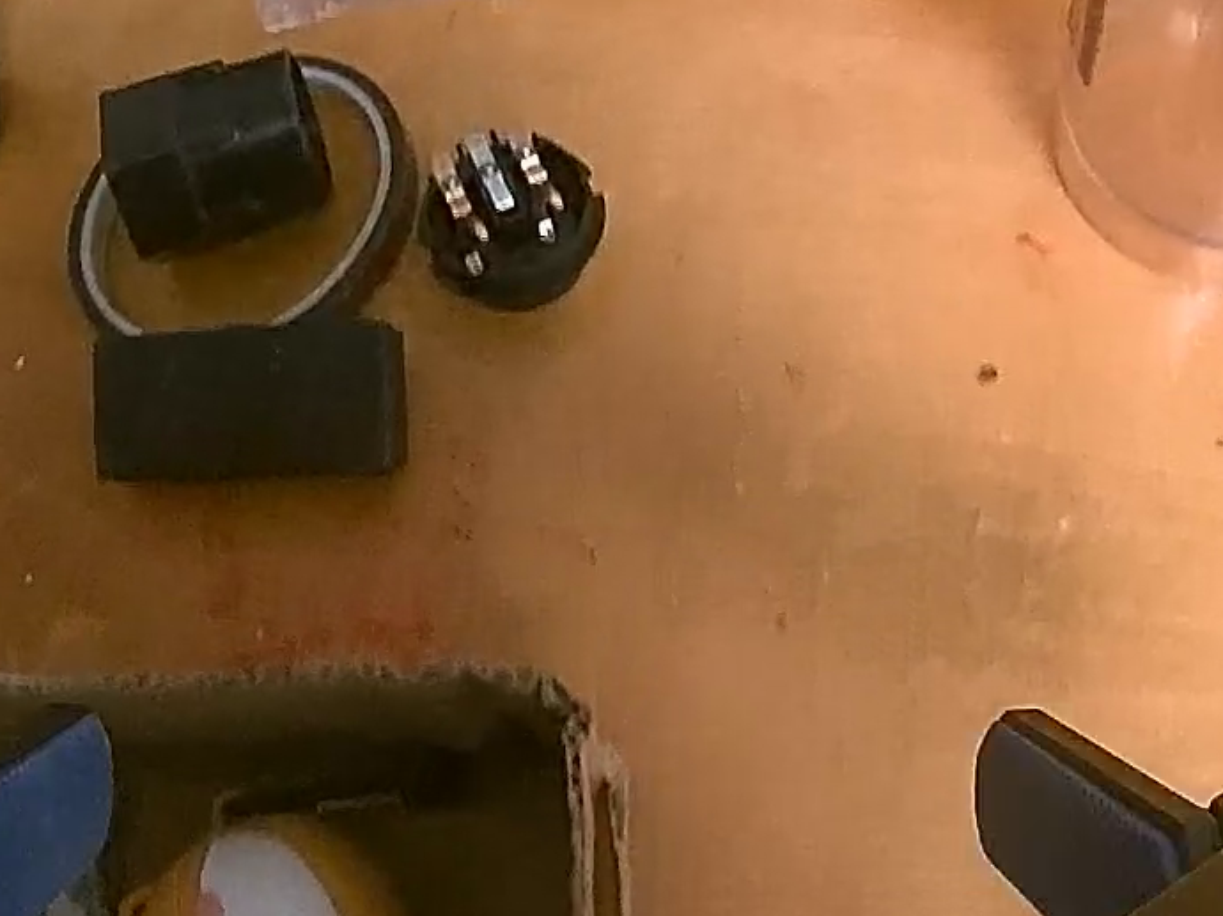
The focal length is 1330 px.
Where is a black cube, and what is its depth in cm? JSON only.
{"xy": [213, 155], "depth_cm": 28.8}
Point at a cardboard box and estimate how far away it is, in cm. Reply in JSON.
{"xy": [213, 707], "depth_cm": 20.6}
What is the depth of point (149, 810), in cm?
25.6
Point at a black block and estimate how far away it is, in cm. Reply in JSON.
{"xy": [252, 397], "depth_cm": 27.9}
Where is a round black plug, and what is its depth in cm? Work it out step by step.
Pixel: (514, 217)
Edge pixels: (473, 302), (548, 138)
Apparent span = √((548 − 473)² + (302 − 138)²) = 180 px
True span ≈ 4.0 cm
Depth = focal length × true span ÷ apparent span = 1330 × 4.0 ÷ 180 = 29.6 cm
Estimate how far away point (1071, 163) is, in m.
0.282
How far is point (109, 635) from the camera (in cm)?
28.3
